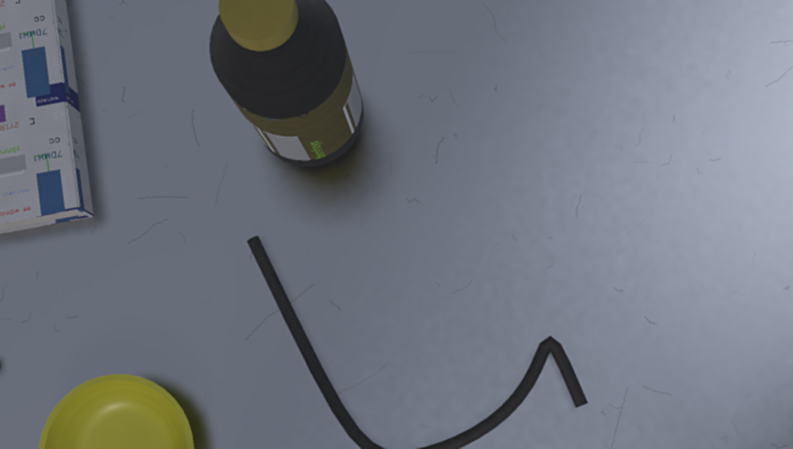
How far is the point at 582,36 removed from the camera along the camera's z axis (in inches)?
23.92

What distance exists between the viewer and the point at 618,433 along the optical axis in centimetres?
57.1

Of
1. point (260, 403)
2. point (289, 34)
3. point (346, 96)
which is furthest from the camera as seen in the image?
point (260, 403)

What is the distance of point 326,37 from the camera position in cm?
48.7

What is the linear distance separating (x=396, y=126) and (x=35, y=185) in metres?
0.189

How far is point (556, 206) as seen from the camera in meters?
0.593

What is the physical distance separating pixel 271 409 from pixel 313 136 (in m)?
0.143

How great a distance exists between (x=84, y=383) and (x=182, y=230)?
3.67 inches

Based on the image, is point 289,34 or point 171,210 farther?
point 171,210

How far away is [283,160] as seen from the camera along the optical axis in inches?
23.71

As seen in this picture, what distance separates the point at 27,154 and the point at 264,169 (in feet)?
0.399

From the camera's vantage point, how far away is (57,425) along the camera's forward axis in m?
0.570

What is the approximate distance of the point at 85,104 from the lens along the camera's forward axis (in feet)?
2.023

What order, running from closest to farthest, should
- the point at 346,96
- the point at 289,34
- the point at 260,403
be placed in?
the point at 289,34, the point at 346,96, the point at 260,403

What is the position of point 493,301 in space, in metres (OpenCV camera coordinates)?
(0.050, 0.040, 0.586)

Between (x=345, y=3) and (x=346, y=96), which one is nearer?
(x=346, y=96)

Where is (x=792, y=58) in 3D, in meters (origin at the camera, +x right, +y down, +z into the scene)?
(0.208, -0.087, 0.599)

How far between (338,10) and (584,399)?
0.798 feet

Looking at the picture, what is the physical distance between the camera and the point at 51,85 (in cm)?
59.6

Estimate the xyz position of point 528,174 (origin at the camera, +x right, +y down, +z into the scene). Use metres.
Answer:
(0.069, -0.026, 0.596)

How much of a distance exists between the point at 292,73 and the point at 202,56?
15.3 centimetres

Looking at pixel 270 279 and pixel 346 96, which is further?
pixel 270 279

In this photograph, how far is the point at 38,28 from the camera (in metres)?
0.602
